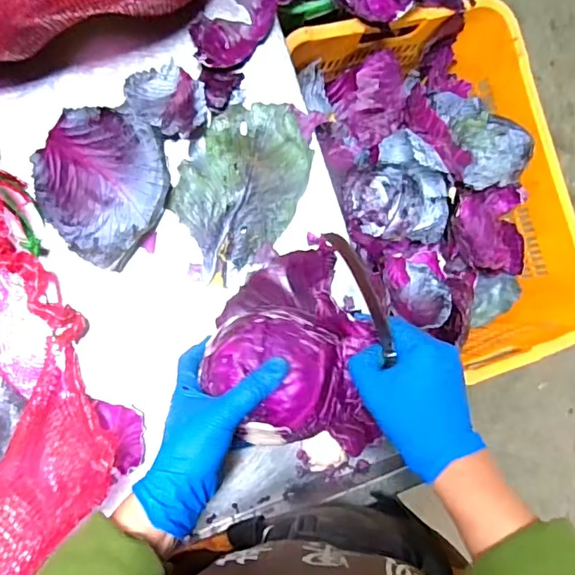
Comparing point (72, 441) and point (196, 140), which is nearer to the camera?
point (72, 441)

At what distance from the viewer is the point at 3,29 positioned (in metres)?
0.44

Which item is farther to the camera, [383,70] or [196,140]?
[383,70]

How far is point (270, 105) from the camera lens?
0.55 meters

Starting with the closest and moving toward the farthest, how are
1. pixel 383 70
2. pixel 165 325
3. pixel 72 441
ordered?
pixel 72 441 → pixel 165 325 → pixel 383 70

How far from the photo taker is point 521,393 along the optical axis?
1.47m

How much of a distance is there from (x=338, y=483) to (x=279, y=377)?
0.21 m

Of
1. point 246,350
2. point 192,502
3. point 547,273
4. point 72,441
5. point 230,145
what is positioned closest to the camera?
point 192,502

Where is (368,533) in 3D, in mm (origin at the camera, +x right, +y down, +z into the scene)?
(67, 204, 416)

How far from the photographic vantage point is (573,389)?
1475mm

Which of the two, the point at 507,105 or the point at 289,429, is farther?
the point at 507,105

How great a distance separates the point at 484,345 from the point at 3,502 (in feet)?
2.57

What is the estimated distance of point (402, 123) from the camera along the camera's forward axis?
833mm

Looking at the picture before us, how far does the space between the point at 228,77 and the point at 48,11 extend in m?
0.18

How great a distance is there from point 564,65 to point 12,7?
61.56 inches

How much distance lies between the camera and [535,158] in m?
0.88

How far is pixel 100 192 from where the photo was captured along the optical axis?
531 millimetres

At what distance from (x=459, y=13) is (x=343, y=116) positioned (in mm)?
245

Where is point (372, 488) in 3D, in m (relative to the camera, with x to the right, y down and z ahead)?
(0.087, 0.206, 0.515)

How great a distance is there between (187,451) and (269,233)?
252mm

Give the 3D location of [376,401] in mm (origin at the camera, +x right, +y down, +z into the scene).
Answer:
(72, 92, 406)

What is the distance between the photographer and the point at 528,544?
338 millimetres

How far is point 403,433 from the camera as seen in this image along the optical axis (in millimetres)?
392
